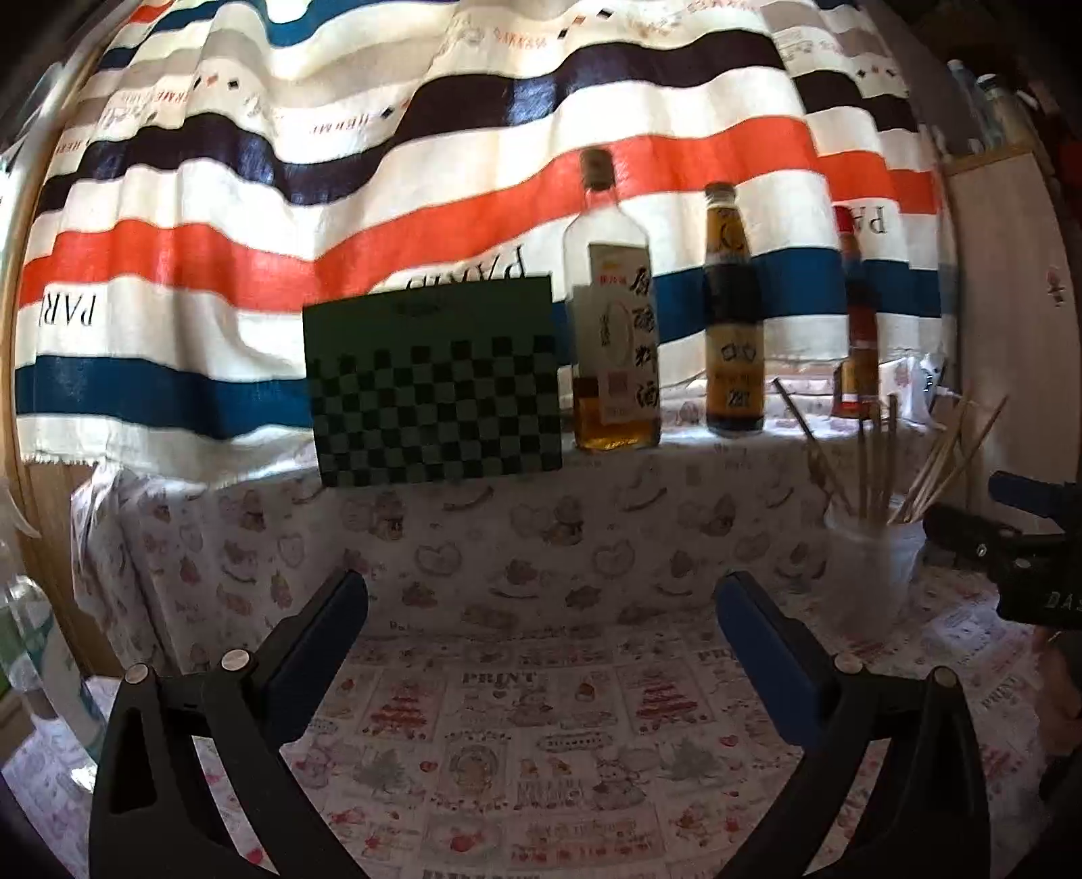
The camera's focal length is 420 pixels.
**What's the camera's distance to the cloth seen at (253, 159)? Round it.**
roughly 26 centimeters

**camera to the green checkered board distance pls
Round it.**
roughly 26 centimeters

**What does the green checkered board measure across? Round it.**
roughly 9 centimeters

